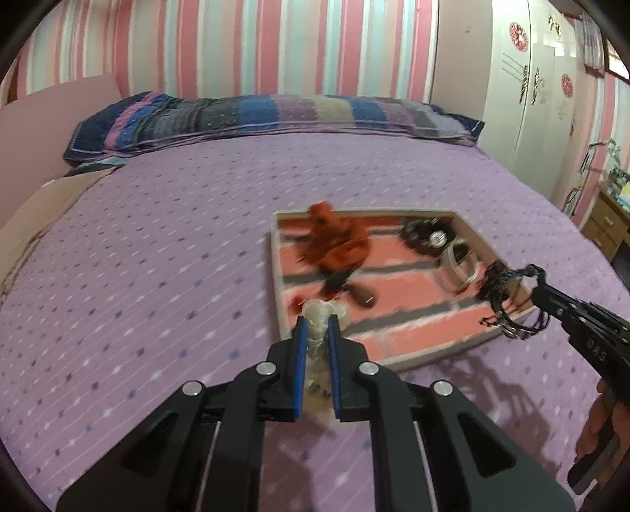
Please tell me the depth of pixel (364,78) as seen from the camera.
Approximately 128.8 cm.
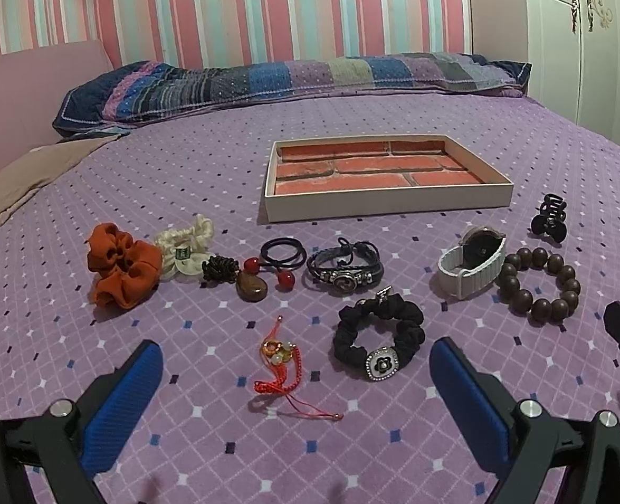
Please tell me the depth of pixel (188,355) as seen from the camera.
Approximately 23.2 cm.
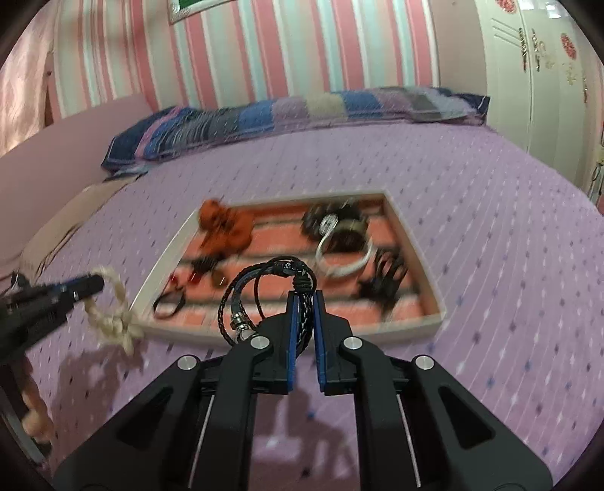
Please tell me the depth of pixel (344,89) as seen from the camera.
Approximately 135.1 cm.
